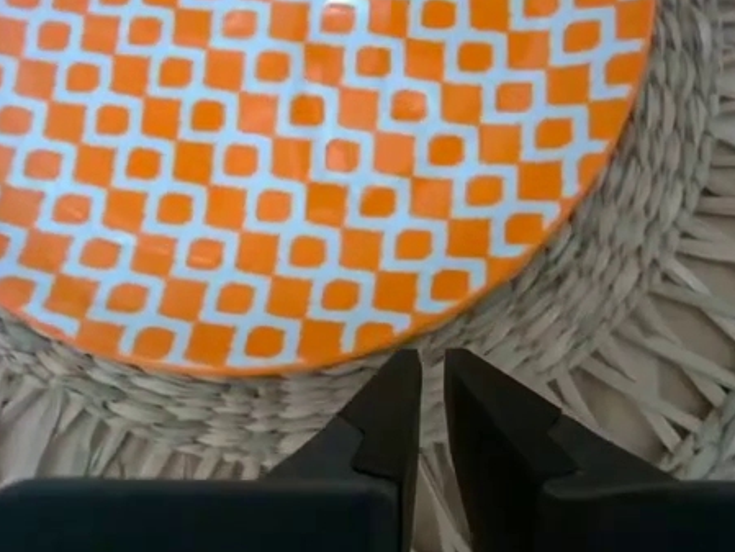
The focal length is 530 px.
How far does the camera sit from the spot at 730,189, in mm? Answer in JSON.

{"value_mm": 145}

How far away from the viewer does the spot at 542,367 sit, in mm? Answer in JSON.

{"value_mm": 142}

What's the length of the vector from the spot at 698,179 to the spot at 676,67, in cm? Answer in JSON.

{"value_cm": 3.2}

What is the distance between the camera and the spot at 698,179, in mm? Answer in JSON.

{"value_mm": 146}

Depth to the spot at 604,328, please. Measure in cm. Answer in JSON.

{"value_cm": 14.2}

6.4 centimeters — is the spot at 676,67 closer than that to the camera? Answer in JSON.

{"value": false}

